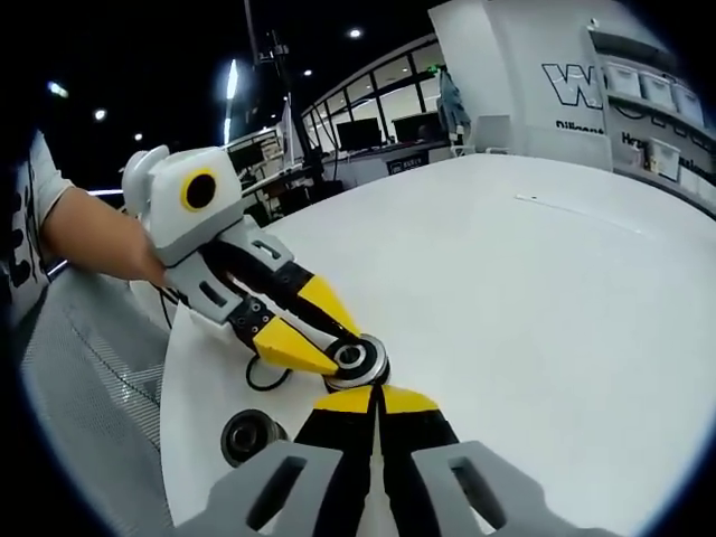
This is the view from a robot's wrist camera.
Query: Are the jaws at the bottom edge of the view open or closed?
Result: Closed, tips together
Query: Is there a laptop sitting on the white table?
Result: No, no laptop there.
Query: Is the small metal wheel at 356,360 nearer the camera than the surface at 512,302, or is it the reverse?
Result: the small metal wheel at 356,360
Query: Camera distance of the surface at 526,412?
Result: 90 mm
Query: What distance separates the surface at 262,401 from the camera?
Result: 139 mm
Query: How far does the surface at 477,133 lie from the point of view of this shot?
Result: 1882 mm
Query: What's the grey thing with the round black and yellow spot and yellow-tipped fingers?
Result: It's a gripper, with someone's arm behind it.
